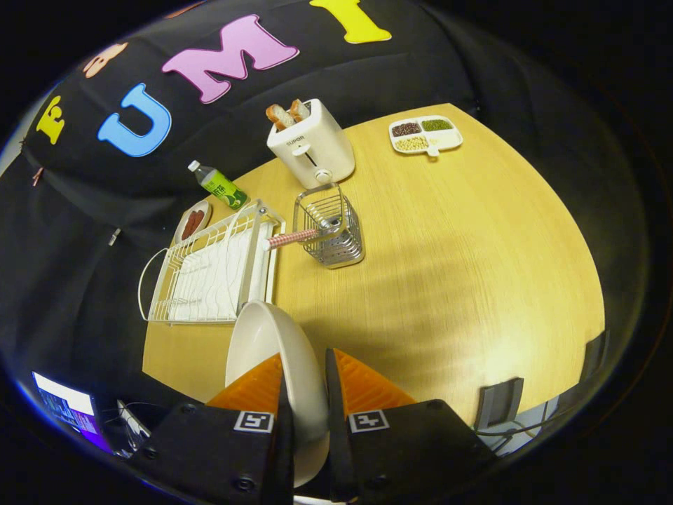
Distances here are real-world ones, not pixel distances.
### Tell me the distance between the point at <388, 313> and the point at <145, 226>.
1195 mm

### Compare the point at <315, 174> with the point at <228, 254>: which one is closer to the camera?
The point at <315, 174>

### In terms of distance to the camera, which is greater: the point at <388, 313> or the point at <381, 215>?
The point at <381, 215>

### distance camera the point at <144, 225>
842 mm

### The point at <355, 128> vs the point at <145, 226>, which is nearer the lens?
The point at <355, 128>

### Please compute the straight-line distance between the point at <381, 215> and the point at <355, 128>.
400 mm

